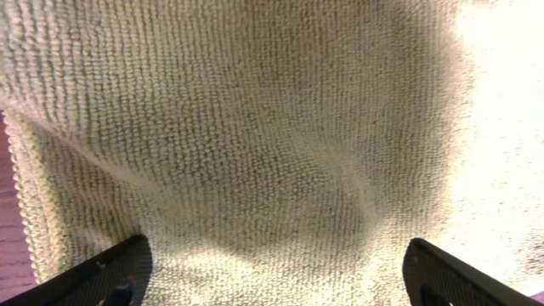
**Question:** Measure how much further back point (430, 206) is relative to point (170, 268).
**Answer:** 0.9in

**Question:** Distance from point (500, 56) to point (111, 38)?
A: 2.8in
B: 1.4in
C: 11.5in
D: 5.6in
**Answer:** D: 5.6in

**Question:** Let me know the depth of point (240, 181).
A: 3.8in
B: 7.5in
C: 14.9in
**Answer:** A: 3.8in

